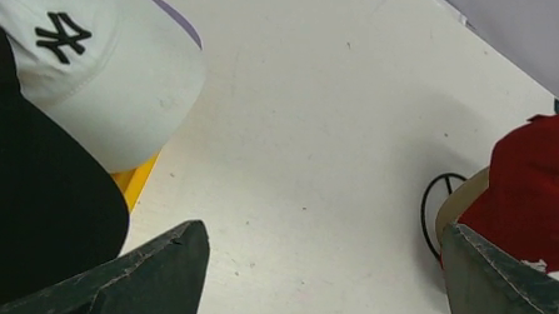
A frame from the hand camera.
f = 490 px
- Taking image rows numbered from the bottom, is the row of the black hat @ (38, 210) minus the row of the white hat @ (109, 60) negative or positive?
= negative
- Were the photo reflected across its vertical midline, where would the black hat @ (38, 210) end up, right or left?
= right
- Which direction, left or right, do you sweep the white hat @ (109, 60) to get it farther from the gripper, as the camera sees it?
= left
